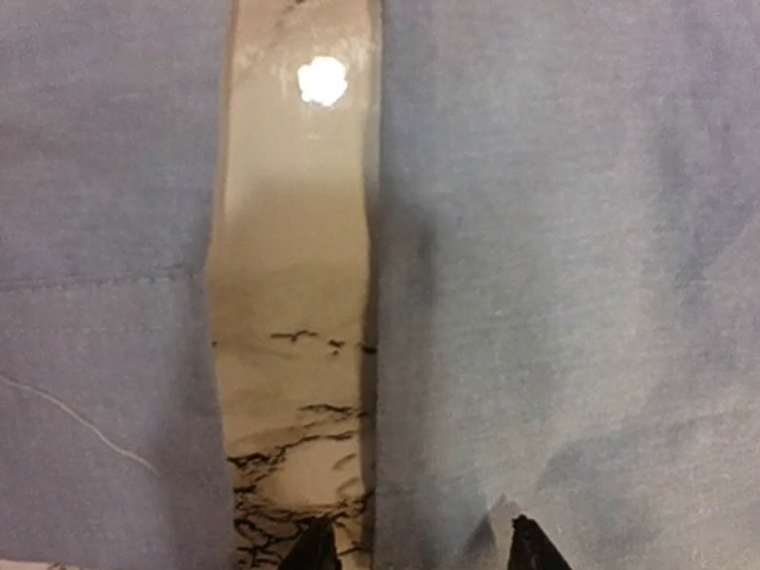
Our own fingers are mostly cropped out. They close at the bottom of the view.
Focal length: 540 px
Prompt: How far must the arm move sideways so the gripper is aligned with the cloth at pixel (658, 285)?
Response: right: 0.043 meters

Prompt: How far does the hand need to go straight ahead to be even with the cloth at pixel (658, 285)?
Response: 0.022 meters

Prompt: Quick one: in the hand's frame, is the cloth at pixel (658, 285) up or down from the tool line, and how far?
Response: up: 0.044 meters

